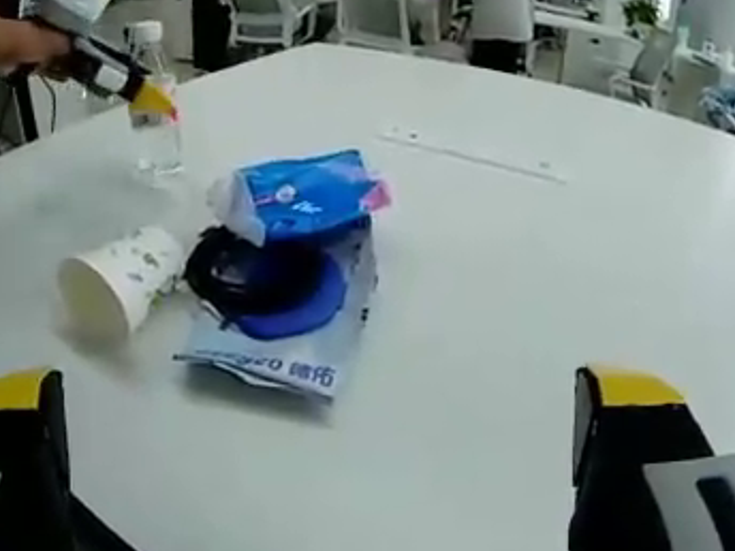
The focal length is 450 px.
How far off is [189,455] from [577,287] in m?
0.340

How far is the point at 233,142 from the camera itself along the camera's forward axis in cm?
59.0

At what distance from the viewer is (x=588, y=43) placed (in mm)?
2528

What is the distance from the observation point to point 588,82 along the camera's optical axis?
2.652m

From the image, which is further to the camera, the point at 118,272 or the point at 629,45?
the point at 629,45

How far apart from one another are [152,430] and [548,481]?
236 millimetres

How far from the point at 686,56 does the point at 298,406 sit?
3.293 metres

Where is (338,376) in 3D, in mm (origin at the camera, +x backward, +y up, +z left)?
(-279, -64, 17)

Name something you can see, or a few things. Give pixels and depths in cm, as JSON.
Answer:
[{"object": "blue tissue pack", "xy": [304, 193], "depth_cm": 35.5}, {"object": "dark bag", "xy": [266, 282], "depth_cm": 33.5}, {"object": "paper cup", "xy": [120, 278], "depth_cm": 26.7}]

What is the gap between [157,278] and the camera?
30.1 centimetres

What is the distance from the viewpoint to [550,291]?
0.381m

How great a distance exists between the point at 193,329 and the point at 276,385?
0.255 feet

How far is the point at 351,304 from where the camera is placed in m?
0.340

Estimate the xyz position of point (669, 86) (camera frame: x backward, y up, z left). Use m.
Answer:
(-2.354, 1.119, -2.088)

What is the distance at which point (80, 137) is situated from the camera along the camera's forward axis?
572 millimetres

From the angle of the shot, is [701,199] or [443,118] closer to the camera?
[701,199]

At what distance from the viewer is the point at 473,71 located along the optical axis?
3.425ft

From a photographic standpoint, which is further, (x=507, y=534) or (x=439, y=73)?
(x=439, y=73)
